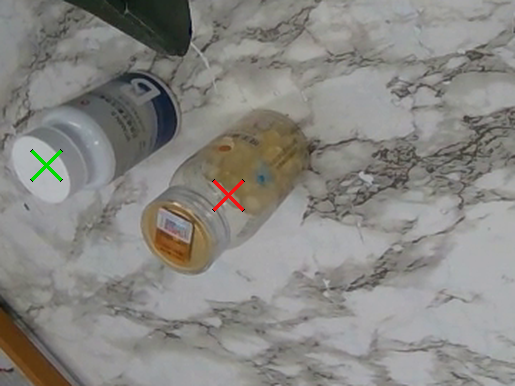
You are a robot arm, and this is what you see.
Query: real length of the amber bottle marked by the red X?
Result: roughly 10.0 cm
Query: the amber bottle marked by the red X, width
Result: roughly 4.8 cm
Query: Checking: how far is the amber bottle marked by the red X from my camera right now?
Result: roughly 25.7 cm
